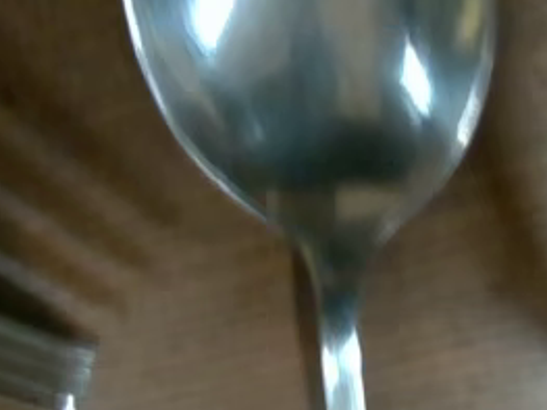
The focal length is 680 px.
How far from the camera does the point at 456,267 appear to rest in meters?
0.10

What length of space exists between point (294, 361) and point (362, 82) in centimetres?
4.9

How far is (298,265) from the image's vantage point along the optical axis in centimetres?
10.3

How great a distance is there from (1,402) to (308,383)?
0.170ft

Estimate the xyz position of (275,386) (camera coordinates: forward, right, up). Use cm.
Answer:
(11.3, 0.1, -3.0)

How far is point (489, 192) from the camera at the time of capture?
0.10m

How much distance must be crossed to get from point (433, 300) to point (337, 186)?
2.6 cm

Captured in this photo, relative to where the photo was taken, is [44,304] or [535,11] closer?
[535,11]

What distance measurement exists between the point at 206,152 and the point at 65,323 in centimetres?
3.9

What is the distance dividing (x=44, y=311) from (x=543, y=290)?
7.8 cm

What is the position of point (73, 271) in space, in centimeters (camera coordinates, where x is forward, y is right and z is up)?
(10.8, -2.9, -1.0)

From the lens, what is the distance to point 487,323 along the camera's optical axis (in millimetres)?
103

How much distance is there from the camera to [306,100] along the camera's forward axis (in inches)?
3.43

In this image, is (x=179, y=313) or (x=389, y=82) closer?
(x=389, y=82)

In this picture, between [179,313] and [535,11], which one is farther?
[179,313]

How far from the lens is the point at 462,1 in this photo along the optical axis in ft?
0.27

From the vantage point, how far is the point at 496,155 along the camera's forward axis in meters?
0.09

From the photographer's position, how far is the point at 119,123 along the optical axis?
98 mm

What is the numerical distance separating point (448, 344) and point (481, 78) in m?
0.04

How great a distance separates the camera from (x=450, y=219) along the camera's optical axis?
9.7cm

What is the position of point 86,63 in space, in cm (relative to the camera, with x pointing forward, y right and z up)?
(9.5, -2.4, 1.8)
